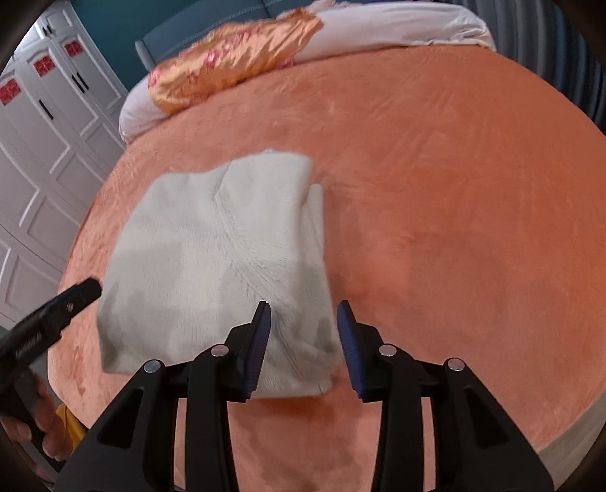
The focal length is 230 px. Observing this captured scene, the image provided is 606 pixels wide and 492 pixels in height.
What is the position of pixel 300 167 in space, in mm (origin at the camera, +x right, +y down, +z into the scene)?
(-4, -75, 213)

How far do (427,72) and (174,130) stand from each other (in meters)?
0.762

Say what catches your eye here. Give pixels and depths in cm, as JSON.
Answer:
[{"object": "orange satin pillow", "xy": [235, 56], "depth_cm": 57.4}, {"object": "orange plush bedspread", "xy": [454, 189], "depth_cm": 19.4}]

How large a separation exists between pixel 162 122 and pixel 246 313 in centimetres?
106.8

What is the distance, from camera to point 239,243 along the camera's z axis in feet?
0.571

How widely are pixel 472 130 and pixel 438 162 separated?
106mm

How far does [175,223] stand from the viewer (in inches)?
8.08

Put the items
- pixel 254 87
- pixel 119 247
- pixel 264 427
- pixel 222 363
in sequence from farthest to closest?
1. pixel 254 87
2. pixel 119 247
3. pixel 264 427
4. pixel 222 363

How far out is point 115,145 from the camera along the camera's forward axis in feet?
4.128

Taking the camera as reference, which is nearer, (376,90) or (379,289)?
(379,289)

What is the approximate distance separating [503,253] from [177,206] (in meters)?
0.316

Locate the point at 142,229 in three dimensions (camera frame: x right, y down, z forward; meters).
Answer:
(-0.177, -0.018, 0.210)

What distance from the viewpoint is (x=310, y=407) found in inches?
5.54

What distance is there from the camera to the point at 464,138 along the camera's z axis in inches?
8.89

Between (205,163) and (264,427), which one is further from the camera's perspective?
(205,163)

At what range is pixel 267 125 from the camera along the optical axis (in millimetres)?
385

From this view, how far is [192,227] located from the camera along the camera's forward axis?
0.196 metres

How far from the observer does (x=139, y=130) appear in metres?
0.797
